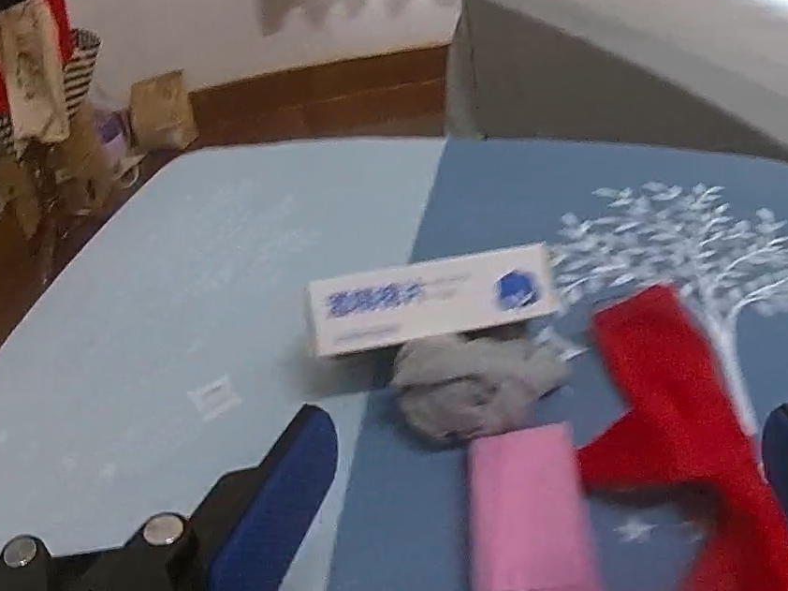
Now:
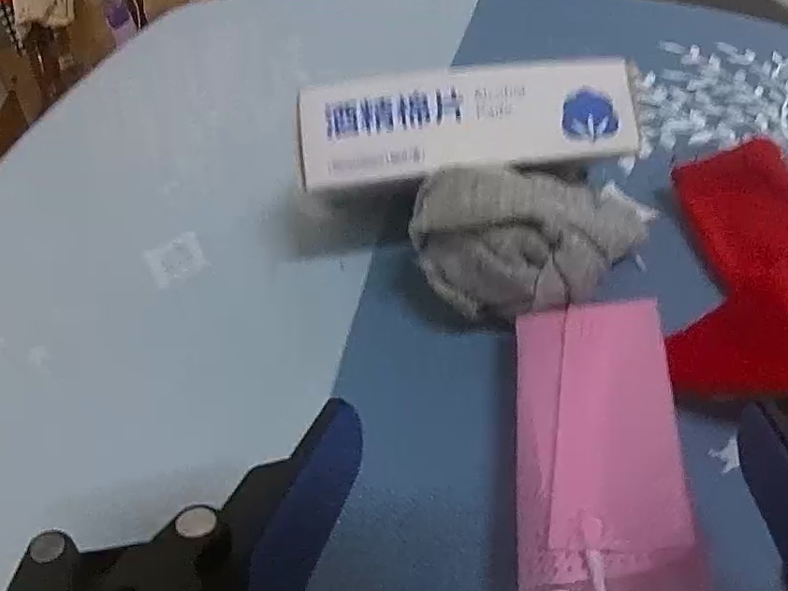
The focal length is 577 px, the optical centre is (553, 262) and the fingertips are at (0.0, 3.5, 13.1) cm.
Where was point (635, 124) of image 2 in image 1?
[555, 288]
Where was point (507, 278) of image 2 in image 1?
[462, 415]
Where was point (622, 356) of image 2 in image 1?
[543, 463]
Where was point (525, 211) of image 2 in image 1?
[470, 370]
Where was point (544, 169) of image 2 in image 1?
[486, 333]
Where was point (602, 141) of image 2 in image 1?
[527, 309]
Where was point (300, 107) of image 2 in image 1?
[308, 294]
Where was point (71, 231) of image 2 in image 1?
[119, 370]
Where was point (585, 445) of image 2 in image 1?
[513, 525]
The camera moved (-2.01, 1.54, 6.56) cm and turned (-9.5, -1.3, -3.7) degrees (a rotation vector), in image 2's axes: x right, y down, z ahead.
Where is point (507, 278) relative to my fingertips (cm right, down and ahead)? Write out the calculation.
Match in image 1: (462, 415)
Lens distortion: too large to triangulate
Estimated depth ≈ 14.9 cm
Right of the camera = (x - centre x) * depth / focal length = (507 - 553) * 14.9 / 577 = -1.2 cm
Down from the camera = (y - centre y) * depth / focal length = (278 - 262) * 14.9 / 577 = 0.4 cm
From the fingertips = (right, down, depth) - fingertips = (-1.2, 0.4, 14.9) - (0.0, 3.5, 13.1) = (-1.2, -3.1, 1.8) cm
Between the fingers? no
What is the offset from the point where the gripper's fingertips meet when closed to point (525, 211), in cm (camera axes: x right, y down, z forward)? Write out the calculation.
Match in image 1: (470, 370)
Lens distortion: small
Corrected for the turn = (470, 370) rotated by (9.5, 1.3, 3.7) degrees = (481, 268)
Disparity in y = 268 - 211 = 57 px
Pixels from centre = 268 - 262 = 6 px
Depth = (focal length * move down - pixels from centre * move ahead) / disparity = (577 * 1.54 - 6 * 6.56) / 57 = (888.58 - 39.36) / 57 = 849.22 / 57 = 14.9 cm
Right of the camera = (x - centre x) * depth / focal length = (525 - 553) * 14.9 / 577 = -0.7 cm
Down from the camera = (y - centre y) * depth / focal length = (211 - 262) * 14.9 / 577 = -1.3 cm
From the fingertips = (right, down, depth) - fingertips = (-0.7, -1.3, 14.9) - (0.0, 3.5, 13.1) = (-0.7, -4.8, 1.8) cm
Between the fingers? no
